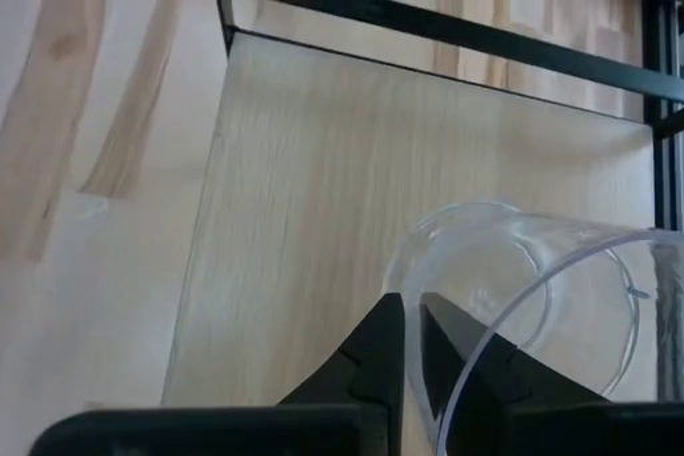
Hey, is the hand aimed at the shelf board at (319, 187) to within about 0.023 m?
no
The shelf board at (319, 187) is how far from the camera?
0.169 m
